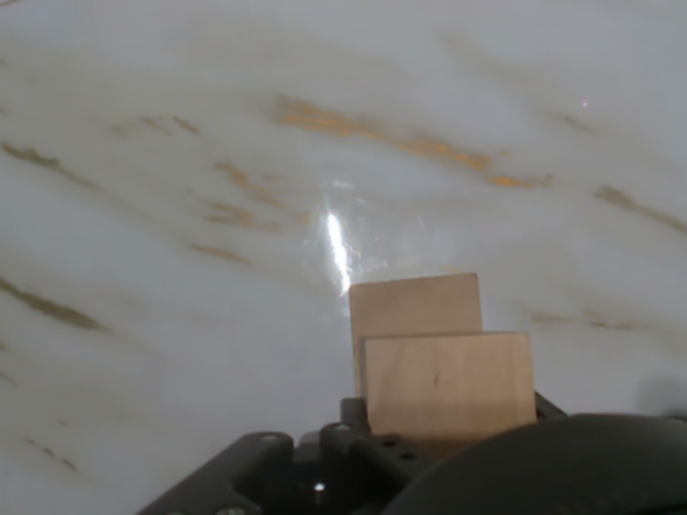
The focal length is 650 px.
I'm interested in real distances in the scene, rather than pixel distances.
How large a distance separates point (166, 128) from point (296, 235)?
0.081 m

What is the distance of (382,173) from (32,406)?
19.0 cm

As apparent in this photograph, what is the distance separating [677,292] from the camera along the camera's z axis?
0.282 metres

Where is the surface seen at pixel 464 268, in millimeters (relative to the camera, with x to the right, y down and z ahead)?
(54, 5, 289)

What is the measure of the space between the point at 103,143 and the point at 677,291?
10.51 inches

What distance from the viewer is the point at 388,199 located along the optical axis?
0.295 m

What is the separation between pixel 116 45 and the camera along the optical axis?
312 mm

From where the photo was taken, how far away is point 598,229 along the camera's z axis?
28.8 centimetres

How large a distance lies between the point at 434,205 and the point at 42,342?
189 millimetres

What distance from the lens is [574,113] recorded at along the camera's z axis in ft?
0.969

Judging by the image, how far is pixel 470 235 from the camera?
0.290 metres

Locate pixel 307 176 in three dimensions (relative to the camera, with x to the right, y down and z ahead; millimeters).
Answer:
(-17, -37, 298)

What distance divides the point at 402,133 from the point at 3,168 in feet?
0.622

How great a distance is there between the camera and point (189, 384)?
287mm

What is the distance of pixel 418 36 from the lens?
304 millimetres

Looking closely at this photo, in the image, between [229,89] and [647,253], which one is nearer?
[647,253]

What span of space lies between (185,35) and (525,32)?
0.160m

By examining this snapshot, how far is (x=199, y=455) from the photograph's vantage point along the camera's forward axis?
0.283m

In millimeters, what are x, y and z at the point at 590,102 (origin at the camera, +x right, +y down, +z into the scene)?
(111, -70, 296)
